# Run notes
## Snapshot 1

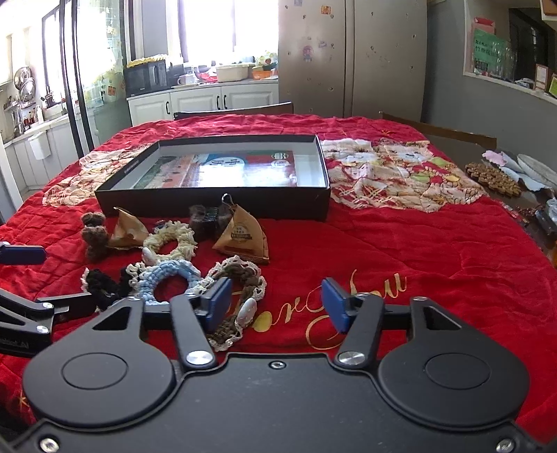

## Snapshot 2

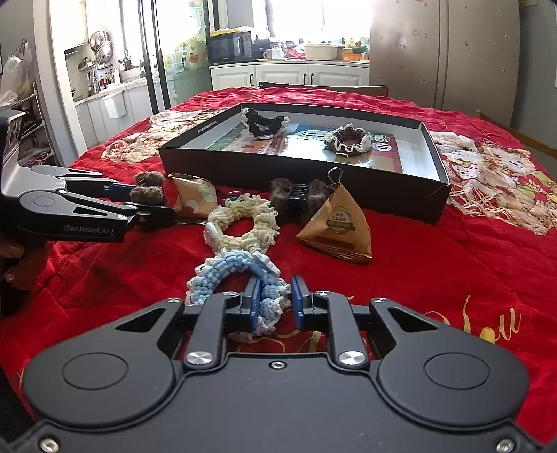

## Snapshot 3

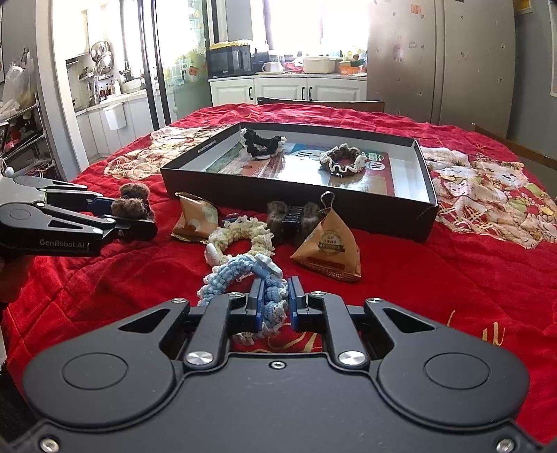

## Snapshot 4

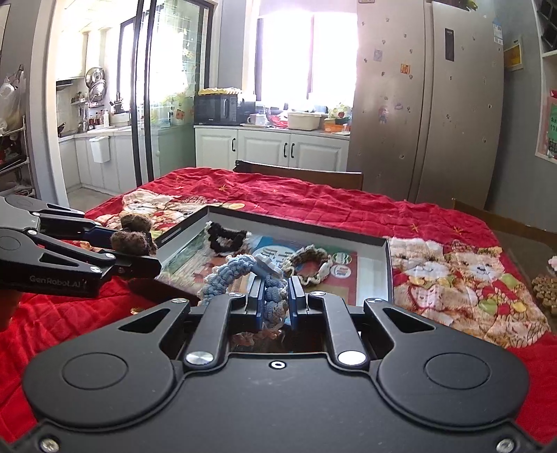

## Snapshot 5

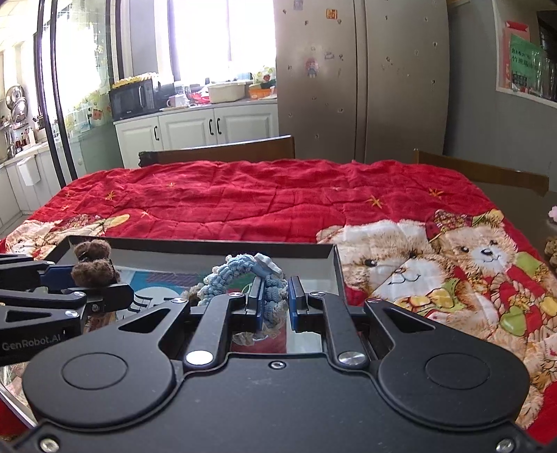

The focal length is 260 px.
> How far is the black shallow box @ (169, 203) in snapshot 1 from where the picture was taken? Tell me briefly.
Estimated at 299 millimeters.
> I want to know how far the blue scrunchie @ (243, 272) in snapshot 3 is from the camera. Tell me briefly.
Depth: 150 millimeters.
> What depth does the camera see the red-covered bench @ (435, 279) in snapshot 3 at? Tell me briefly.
Estimated at 184 millimeters.
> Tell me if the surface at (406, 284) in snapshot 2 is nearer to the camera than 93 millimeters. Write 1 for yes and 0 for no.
0
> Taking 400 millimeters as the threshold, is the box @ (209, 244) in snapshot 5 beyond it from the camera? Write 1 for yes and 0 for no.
0
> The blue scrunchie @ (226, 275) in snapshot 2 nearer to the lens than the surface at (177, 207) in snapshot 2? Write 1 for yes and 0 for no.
1
